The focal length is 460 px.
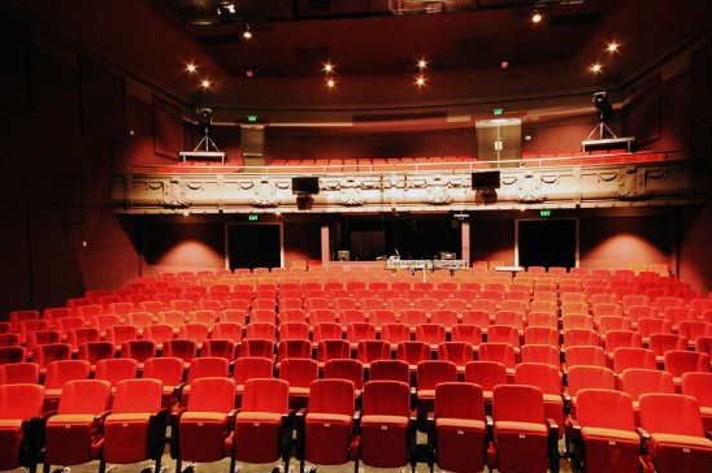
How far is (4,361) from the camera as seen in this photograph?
5506 millimetres

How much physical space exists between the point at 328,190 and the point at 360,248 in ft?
12.7

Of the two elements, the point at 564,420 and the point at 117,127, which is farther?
the point at 117,127

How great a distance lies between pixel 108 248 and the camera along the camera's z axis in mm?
11990

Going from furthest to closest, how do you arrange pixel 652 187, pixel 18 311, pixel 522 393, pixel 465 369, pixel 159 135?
1. pixel 159 135
2. pixel 652 187
3. pixel 18 311
4. pixel 465 369
5. pixel 522 393

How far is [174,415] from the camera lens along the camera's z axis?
3915 mm

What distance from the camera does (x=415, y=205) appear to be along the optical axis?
12.4m

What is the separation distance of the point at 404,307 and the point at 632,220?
832cm

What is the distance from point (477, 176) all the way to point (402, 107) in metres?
5.86

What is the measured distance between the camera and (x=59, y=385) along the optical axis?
188 inches

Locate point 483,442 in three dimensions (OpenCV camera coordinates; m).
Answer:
(0.99, 1.59, 3.50)

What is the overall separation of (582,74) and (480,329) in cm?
1187

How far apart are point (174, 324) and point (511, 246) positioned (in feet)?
33.1

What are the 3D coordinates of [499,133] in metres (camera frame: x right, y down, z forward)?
(4.68, -3.36, 14.78)

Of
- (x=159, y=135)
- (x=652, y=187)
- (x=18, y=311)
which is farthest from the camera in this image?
(x=159, y=135)

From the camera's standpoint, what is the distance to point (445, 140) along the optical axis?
57.5ft

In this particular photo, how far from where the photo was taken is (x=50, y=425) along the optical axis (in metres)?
3.79

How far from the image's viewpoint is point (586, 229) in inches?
511

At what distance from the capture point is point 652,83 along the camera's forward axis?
485 inches

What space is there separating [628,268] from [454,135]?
26.1 ft

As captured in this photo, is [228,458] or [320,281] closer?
[228,458]

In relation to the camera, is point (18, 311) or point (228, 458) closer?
point (228, 458)

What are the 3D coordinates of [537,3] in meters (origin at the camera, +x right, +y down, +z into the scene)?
(3.28, -4.21, 8.20)
